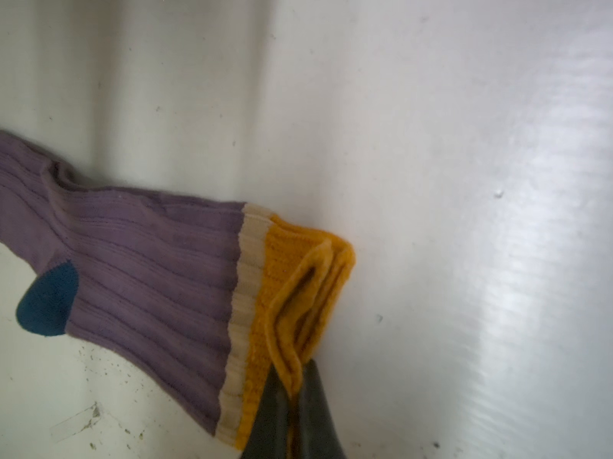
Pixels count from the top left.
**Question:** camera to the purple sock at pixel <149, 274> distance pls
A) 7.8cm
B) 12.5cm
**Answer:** B

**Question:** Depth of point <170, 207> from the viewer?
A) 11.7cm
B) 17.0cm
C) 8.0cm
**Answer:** A

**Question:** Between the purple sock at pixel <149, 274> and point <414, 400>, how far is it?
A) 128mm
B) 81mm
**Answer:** A

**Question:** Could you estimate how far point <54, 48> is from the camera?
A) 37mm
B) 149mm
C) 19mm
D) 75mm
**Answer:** B

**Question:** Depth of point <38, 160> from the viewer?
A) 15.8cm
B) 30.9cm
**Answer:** A

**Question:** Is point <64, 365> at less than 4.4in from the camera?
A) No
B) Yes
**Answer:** A

